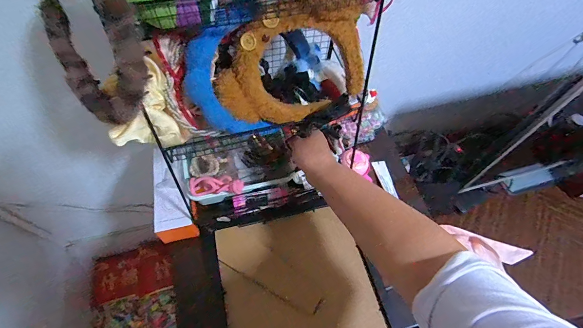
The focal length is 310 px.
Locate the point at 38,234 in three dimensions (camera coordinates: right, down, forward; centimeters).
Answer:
(-74.7, 20.8, 88.7)

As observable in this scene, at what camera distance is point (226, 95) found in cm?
37.3

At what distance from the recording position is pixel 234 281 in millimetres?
514

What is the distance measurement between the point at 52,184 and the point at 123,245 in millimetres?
383

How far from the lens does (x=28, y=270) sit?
85.5 centimetres

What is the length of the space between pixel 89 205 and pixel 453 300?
0.903 meters

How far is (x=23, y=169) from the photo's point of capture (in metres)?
0.722

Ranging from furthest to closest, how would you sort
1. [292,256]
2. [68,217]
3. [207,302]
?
[68,217] > [292,256] > [207,302]

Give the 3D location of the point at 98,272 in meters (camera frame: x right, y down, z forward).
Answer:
(-0.667, 0.374, 1.043)

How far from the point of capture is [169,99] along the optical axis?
37.2 centimetres

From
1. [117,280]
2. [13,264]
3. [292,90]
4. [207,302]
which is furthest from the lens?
[117,280]

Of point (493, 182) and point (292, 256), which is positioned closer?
point (292, 256)

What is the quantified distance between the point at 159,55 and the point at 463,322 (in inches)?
15.85

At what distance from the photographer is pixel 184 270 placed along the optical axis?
1.666 ft

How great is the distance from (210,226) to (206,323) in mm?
154

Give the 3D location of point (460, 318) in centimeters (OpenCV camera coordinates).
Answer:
(14.4, 13.3, 27.1)

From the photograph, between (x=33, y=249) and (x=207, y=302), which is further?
(x=33, y=249)

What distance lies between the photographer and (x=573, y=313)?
0.822 meters

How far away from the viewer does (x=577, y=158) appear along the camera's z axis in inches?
34.42

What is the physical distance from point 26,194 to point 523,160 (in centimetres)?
141.8

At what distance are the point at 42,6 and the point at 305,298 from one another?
52.0 centimetres

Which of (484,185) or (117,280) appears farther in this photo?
(117,280)

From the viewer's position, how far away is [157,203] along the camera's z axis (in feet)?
1.717
